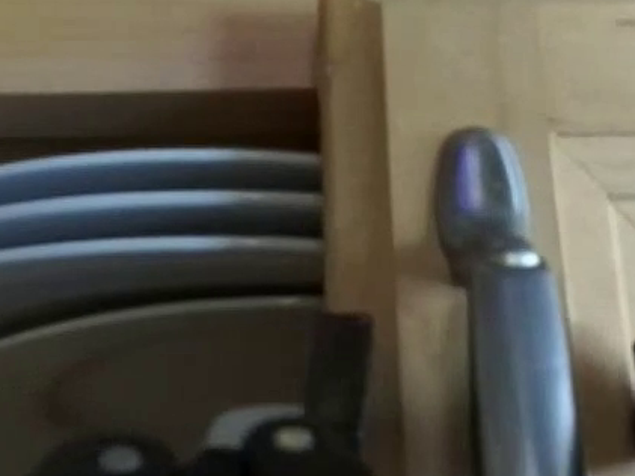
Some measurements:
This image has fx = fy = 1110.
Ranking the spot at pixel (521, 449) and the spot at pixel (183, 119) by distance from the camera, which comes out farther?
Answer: the spot at pixel (183, 119)
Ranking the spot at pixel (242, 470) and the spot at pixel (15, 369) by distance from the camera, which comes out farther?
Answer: the spot at pixel (15, 369)
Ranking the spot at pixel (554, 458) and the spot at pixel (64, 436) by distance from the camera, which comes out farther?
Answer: the spot at pixel (64, 436)
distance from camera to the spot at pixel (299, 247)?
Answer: 206 mm
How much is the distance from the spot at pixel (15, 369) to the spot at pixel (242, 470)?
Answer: 144 mm
